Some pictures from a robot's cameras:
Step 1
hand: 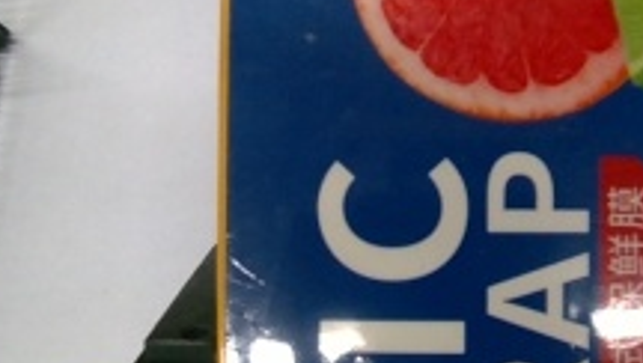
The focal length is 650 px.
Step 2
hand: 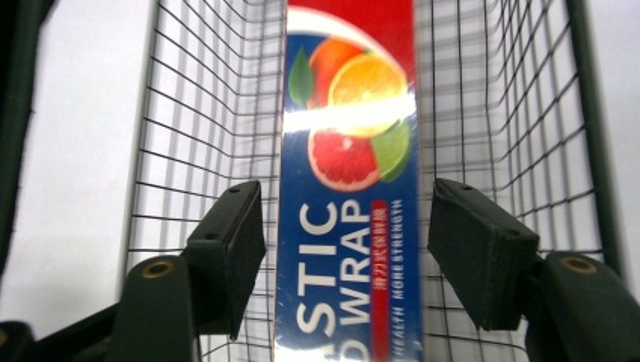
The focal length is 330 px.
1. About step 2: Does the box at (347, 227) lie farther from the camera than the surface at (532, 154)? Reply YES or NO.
NO.
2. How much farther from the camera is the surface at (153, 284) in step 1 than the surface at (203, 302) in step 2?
17.5 cm.
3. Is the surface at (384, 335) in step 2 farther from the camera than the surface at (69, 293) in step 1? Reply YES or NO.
NO.
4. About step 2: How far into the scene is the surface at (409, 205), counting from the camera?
About 9.2 cm.
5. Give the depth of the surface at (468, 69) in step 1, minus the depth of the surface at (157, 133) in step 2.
-17.2 cm.
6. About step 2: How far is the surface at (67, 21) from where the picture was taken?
About 29.1 cm.
